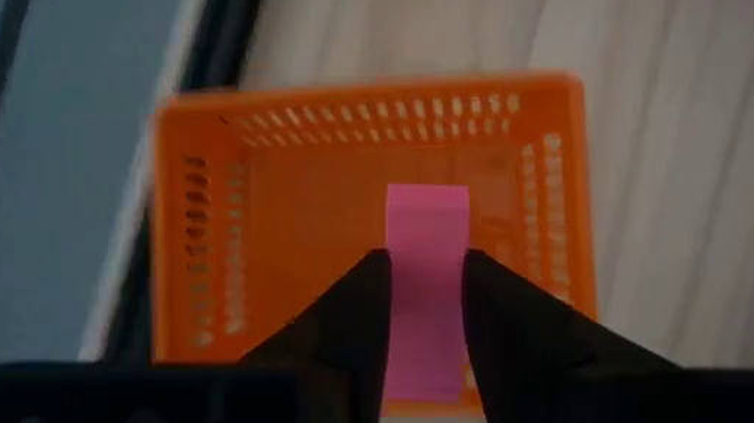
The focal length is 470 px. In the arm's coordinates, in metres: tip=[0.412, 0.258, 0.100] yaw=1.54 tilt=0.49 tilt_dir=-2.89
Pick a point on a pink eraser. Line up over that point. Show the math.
Pink eraser: pixel (428, 277)
Going straight down, the gripper lands at: (434, 276)
Offset right in the image ≈ -0.001 m
Offset up in the image ≈ 0.000 m
Image right, in the arm's axes = (cos(yaw), sin(yaw)) = (cos(1.54), sin(1.54)) = (0.031, 1.000)
Image up, in the arm's axes = (-sin(yaw), cos(yaw)) = (-1.000, 0.031)
Move = offset right × image right + offset up × image up = -0.001 × (0.031, 1.000) + 0.000 × (-1.000, 0.031) = (0.000, -0.001) m
Goal = tip + move = (0.412, 0.258) + (0.000, -0.001) = (0.412, 0.257) m
Distance to move = √(0.000² + (-0.001)²) = 0.001 m
Lined up already (within 0.02 m)? 0.001 < 0.02, so yes
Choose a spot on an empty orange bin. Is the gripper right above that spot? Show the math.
Empty orange bin: pixel (200, 220)
Going straight down, the gripper lands at: (434, 276)
Offset right in the image ≈ -0.099 m
Offset up in the image ≈ 0.018 m
Image right, in the arm's axes = (cos(yaw), sin(yaw)) = (cos(1.54), sin(1.54)) = (0.031, 1.000)
Image up, in the arm's axes = (-sin(yaw), cos(yaw)) = (-1.000, 0.031)
Move = offset right × image right + offset up × image up = -0.099 × (0.031, 1.000) + 0.018 × (-1.000, 0.031) = (-0.021, -0.098) m
Goal = tip + move = (0.412, 0.258) + (-0.021, -0.098) = (0.391, 0.160) m
Distance to move = √((-0.021)² + (-0.098)²) = 0.100 m
Lined up (within 0.02 m)? 0.100 ≥ 0.02, so no
